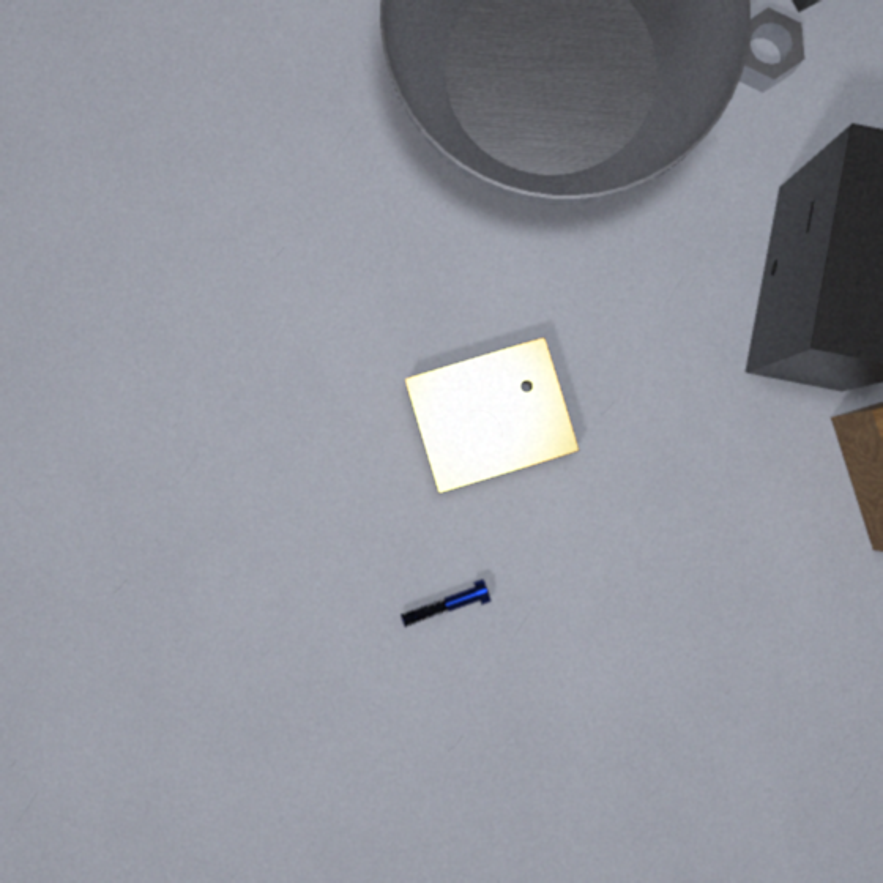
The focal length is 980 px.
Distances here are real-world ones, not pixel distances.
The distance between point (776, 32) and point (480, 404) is 24.3 cm.
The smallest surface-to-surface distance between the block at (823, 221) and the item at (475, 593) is 16.9 cm.
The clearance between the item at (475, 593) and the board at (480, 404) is 4.7 cm.
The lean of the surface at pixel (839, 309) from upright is 90 degrees.
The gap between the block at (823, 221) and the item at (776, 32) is 4.9 cm.
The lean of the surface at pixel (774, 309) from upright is 0 degrees.
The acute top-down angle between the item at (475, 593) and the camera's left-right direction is 20 degrees.
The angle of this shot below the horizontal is 88 degrees.
